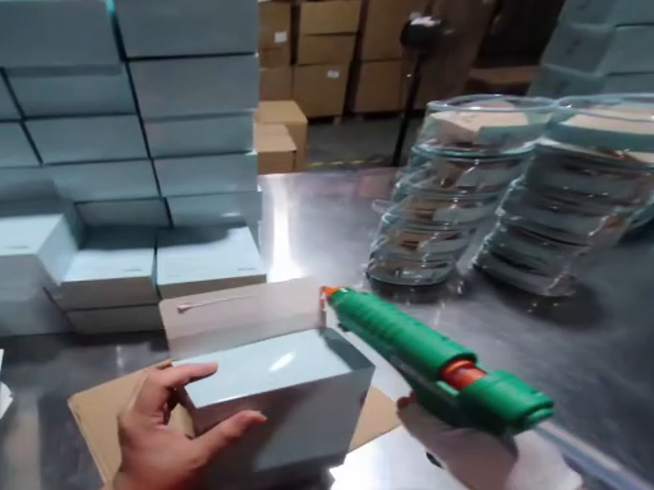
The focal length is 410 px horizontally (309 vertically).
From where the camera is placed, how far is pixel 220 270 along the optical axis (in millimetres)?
500

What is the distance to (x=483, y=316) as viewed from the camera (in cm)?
67.8

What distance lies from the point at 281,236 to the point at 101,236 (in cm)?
361.6

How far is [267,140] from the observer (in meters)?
2.006

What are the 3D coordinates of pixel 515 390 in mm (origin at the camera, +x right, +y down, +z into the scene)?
(92, 95, 207)

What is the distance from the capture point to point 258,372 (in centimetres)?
26.6

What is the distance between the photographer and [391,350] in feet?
0.847

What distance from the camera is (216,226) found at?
2.044 ft

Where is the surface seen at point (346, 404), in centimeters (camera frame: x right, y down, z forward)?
(1.7, 15.7, 29.0)

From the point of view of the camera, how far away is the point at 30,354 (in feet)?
1.621

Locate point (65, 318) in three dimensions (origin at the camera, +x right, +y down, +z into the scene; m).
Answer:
(-0.367, 0.128, 0.502)

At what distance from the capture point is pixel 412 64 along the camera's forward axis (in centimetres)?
236.2

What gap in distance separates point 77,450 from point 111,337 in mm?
244

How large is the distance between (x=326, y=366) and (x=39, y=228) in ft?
1.407

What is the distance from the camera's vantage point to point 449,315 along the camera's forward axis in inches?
26.96
